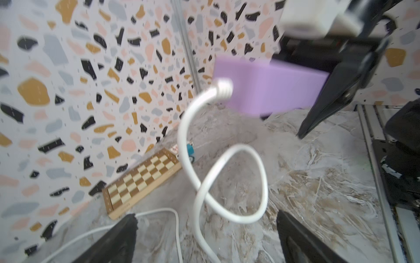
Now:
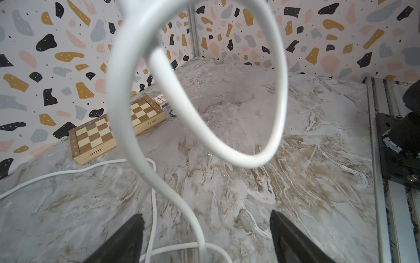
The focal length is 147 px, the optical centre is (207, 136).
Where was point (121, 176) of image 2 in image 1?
[149, 228]
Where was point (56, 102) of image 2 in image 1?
[92, 165]
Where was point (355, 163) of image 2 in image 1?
[360, 193]
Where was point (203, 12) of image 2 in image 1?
[203, 71]
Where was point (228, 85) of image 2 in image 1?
[233, 128]
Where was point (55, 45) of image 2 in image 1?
[94, 123]
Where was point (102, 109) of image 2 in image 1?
[126, 164]
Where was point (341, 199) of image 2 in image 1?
[353, 232]
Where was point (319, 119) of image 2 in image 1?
[319, 152]
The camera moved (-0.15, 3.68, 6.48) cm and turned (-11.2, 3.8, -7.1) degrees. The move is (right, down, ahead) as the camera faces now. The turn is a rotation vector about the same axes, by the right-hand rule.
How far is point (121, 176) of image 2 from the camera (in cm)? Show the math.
Same point in image 1: (149, 228)
Lens distortion: small, but non-square pixels can throw off triangulation
Depth by eye ≈ 33.2 cm
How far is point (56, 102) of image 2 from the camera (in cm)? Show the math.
Same point in image 1: (92, 165)
Lens distortion: small
Corrected for the turn = (92, 165) rotated by (11.2, -3.8, 7.1) degrees = (76, 121)
Parallax in x = 76 - 56 = 20 px
Pixels from centre = 76 - 207 = -131 px
Depth = (focal length * move right - pixels from centre * move ahead) / parallax = (147 * (-0.15) - (-131) * 6.48) / 20 = (-22.05 - (-848.88)) / 20 = 826.83 / 20 = 41.3 cm
